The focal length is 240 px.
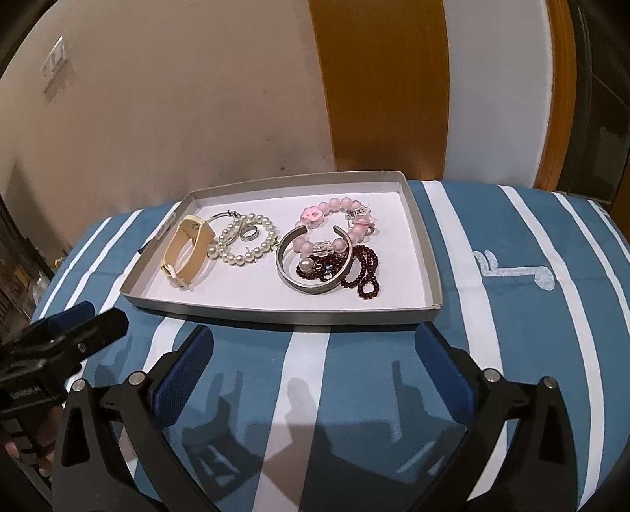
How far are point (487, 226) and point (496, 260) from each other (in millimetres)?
53

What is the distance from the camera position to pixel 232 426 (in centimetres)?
12.9

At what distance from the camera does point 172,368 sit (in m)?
0.067

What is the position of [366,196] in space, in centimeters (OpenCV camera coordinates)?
(6.4, -7.2, 28.4)

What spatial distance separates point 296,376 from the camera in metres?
0.151

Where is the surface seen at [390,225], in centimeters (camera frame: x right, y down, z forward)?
(7.9, -3.2, 24.3)

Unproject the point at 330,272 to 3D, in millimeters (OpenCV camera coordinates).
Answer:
(14, 14, 209)

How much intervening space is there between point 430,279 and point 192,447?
0.218 metres

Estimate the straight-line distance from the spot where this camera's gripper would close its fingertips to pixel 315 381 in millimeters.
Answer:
50

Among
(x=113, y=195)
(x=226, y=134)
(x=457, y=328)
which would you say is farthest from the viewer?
(x=113, y=195)

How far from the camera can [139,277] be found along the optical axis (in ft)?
0.744

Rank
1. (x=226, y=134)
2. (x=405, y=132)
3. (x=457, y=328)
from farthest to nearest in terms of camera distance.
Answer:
(x=226, y=134), (x=405, y=132), (x=457, y=328)

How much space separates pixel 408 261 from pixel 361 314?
0.084m

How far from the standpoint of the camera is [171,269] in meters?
0.212

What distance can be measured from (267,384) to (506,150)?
1.409ft

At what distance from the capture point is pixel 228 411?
0.449 ft

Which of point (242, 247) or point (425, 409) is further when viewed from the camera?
point (242, 247)

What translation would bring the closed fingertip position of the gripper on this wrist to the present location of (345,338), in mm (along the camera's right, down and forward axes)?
(21, 22, 37)

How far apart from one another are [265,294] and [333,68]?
269 mm

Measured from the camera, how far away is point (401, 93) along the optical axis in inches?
9.33

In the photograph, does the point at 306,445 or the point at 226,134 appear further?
the point at 226,134

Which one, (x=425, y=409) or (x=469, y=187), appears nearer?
(x=425, y=409)

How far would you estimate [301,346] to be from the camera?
0.167m

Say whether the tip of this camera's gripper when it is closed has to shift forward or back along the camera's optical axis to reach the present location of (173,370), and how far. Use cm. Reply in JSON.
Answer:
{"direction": "back", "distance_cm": 6.4}

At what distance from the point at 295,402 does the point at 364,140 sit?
1.005ft

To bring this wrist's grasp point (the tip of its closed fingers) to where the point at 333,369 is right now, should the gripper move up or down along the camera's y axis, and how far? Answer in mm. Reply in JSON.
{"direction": "down", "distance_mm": 40}

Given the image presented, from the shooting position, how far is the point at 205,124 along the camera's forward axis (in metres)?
0.314
